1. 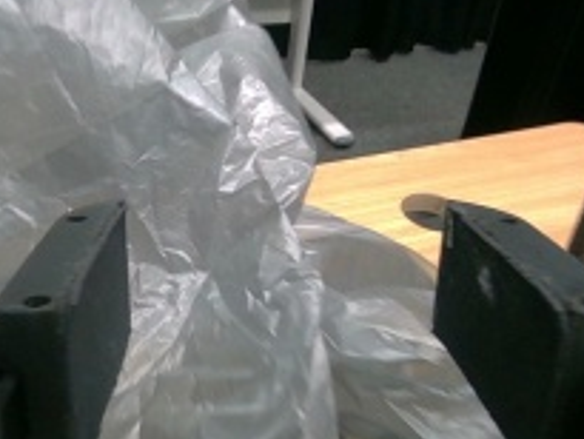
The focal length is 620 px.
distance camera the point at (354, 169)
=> 52.0 centimetres
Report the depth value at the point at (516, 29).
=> 140.6 centimetres
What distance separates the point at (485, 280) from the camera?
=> 9.3 centimetres
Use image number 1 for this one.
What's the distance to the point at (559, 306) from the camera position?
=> 7.5 centimetres
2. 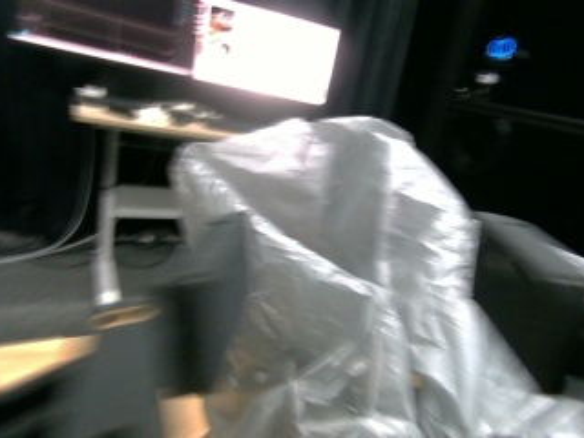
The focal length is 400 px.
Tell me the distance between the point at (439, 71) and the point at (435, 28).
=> 15.6 centimetres
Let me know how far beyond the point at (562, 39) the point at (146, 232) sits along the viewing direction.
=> 101.2 centimetres
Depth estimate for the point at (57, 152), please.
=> 162.0 centimetres
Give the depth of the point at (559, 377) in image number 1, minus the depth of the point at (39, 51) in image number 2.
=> -138.5 centimetres
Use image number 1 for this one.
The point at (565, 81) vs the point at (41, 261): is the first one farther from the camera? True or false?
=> True
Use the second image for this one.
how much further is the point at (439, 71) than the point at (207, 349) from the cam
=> 131.0 centimetres
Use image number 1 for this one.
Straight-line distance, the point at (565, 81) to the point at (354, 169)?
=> 109.2 centimetres
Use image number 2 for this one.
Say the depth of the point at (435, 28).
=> 137.6 centimetres
